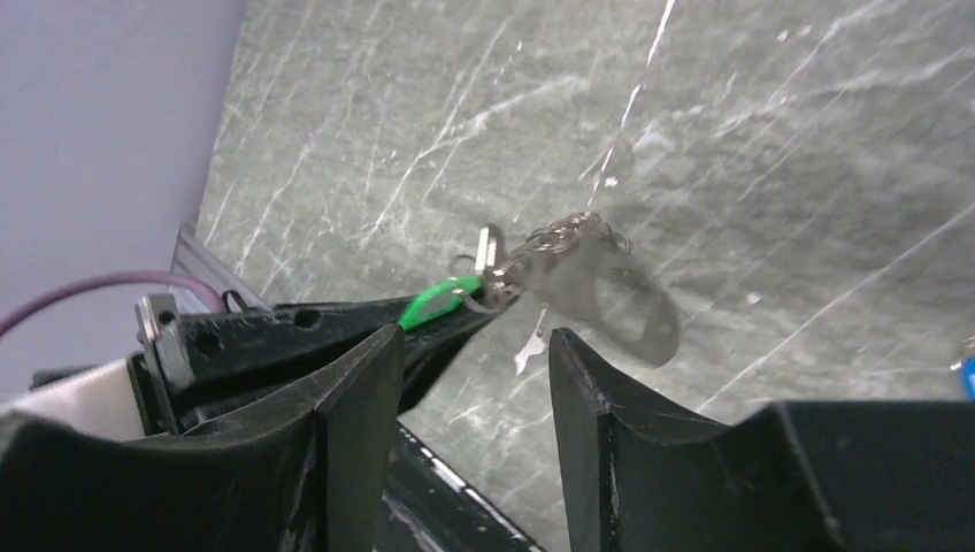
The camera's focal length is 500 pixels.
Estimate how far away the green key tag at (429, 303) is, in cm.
18.2
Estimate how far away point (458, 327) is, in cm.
19.3
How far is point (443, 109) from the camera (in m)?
0.41
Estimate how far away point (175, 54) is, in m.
0.56
